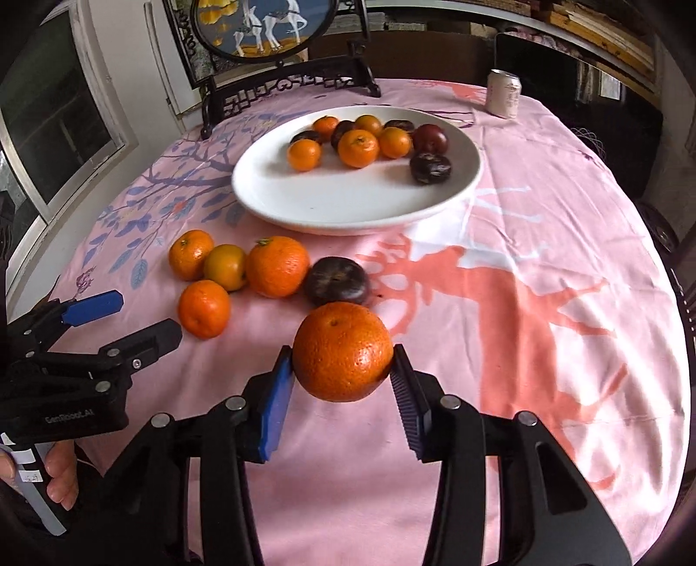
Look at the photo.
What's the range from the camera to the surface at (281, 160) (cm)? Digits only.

29.0

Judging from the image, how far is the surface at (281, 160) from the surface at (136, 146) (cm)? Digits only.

126.7

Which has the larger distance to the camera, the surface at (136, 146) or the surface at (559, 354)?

surface at (136, 146)

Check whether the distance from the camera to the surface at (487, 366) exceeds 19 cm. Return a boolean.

False

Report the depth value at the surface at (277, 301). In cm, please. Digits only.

18.6

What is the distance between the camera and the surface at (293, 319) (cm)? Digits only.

17.6

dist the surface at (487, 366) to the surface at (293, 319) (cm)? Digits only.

12.8

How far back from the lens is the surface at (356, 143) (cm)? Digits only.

23.2

